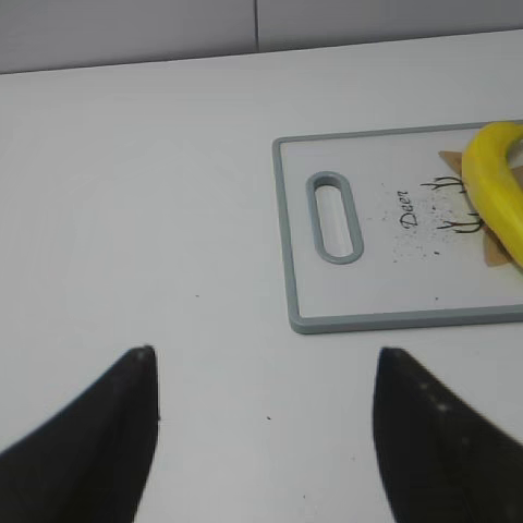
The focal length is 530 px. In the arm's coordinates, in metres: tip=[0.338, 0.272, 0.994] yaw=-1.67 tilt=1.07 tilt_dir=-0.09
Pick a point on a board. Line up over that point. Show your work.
Board: pixel (384, 316)
Where the gripper would land: below the image
Error right in the image ≈ 0.091 m
Error up in the image ≈ 0.168 m
Image right, in the arm's axes = (cos(yaw), sin(yaw)) = (cos(-1.67), sin(-1.67)) = (-0.099, -0.995)
Image up, in the arm's axes = (-sin(yaw), cos(yaw)) = (0.995, -0.099)
Move = error right × image right + error up × image up = 0.091 × (-0.099, -0.995) + 0.168 × (0.995, -0.099) = (0.158, -0.107) m
Target = tip + move = (0.338, 0.272) + (0.158, -0.107) = (0.496, 0.165) m
Distance to move = √(0.158² + (-0.107)²) = 0.191 m
Lined up before the move (within 0.02 m)? 0.191 ≥ 0.02, so no
